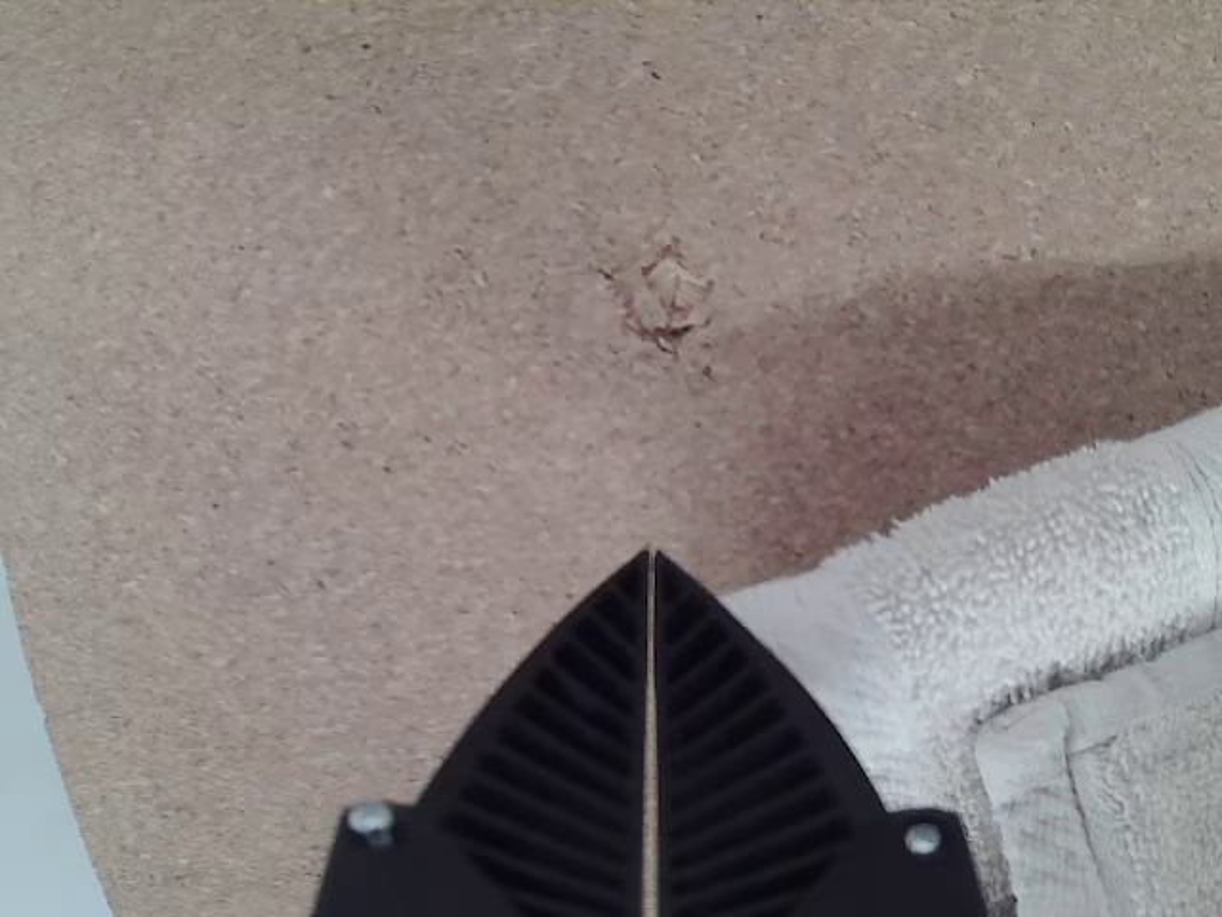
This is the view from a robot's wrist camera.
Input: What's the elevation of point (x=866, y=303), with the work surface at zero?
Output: It's 0.0 cm up.
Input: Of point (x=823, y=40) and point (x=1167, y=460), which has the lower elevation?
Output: It's point (x=823, y=40).
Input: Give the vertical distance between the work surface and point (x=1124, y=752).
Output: It's 2.4 cm up.
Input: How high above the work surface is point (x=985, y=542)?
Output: Its height is 2.3 cm.
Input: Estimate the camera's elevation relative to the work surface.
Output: It's 14.5 cm up.
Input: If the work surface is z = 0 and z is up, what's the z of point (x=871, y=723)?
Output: It's 2.5 cm up.
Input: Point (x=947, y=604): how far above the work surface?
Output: It's 2.4 cm up.
